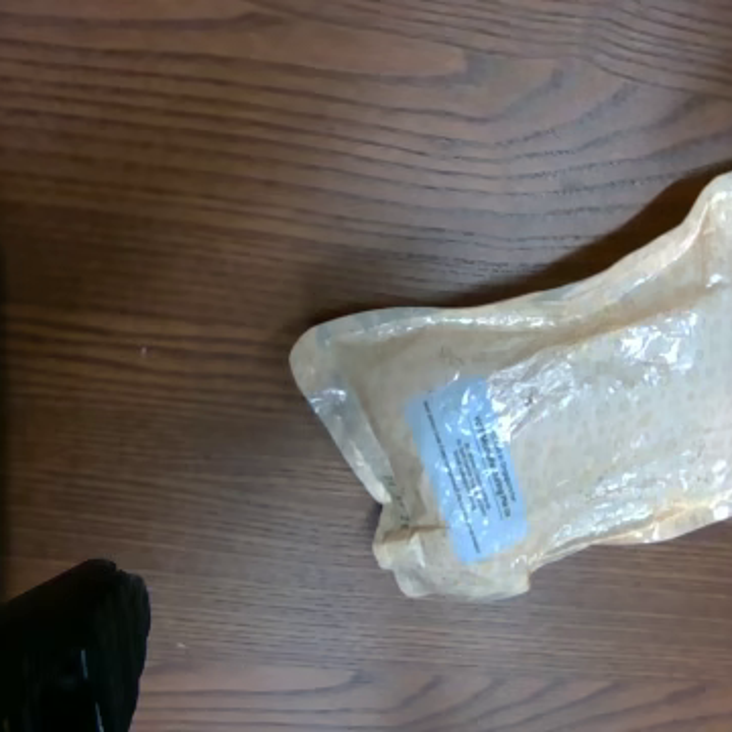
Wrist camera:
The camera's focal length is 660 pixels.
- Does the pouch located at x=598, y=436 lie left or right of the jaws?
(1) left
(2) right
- 2
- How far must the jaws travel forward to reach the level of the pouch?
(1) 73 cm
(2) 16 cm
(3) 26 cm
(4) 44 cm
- 2
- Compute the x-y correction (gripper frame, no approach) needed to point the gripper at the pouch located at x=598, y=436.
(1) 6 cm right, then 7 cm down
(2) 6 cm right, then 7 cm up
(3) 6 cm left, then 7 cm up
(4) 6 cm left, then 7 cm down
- 1
